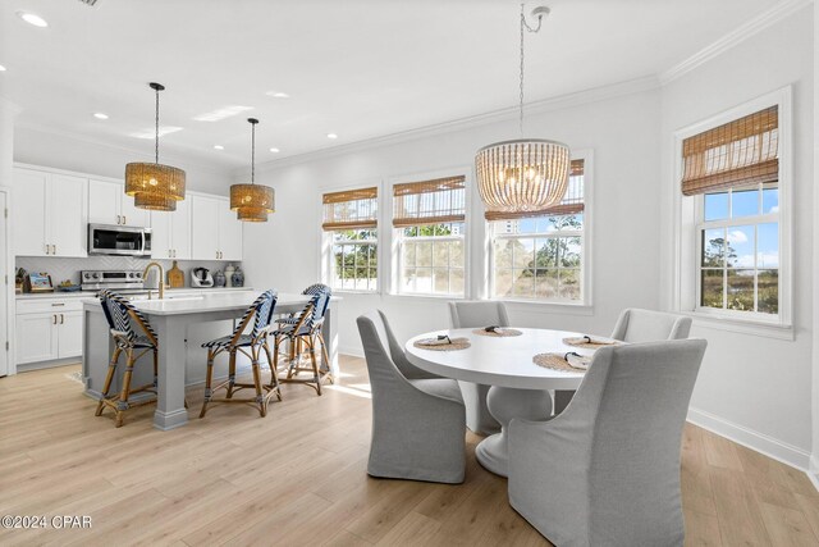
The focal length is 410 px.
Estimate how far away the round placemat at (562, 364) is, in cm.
192.4
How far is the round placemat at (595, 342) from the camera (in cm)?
239.1
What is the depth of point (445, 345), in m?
2.299
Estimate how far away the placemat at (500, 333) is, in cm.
277.6
